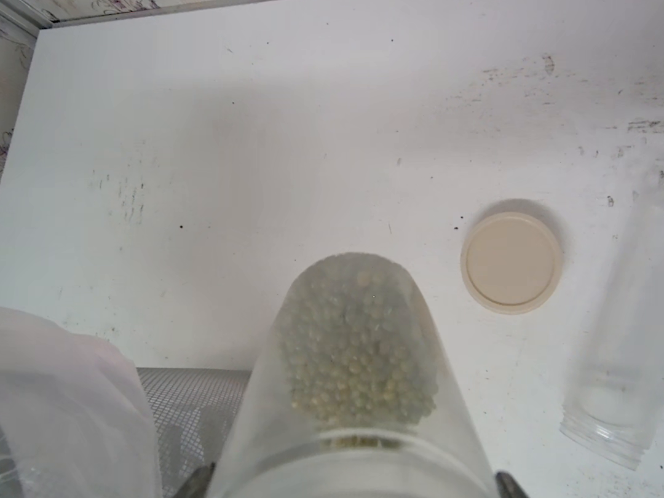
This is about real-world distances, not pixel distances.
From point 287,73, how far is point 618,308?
400 mm

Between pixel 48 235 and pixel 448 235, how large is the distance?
539 mm

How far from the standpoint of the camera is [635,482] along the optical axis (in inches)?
11.27

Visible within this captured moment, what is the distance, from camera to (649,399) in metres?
0.293

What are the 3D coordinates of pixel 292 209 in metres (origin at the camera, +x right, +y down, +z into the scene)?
(-0.040, -0.039, 0.446)

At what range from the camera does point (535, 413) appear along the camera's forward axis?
321 millimetres

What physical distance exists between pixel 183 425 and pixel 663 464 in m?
0.334

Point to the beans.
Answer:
[358,353]

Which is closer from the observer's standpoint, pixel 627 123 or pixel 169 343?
pixel 627 123

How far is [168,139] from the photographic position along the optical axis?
0.538 meters

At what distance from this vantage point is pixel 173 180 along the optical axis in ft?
1.708

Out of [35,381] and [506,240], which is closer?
[35,381]

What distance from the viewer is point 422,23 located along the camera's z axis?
431 mm

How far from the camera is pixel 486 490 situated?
72mm

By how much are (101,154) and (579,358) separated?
605mm

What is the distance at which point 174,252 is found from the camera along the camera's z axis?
49.8 centimetres

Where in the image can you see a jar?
(352, 390)

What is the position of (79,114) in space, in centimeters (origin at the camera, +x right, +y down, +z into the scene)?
(-35.8, -17.9, 61.5)

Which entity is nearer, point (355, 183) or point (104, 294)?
point (355, 183)
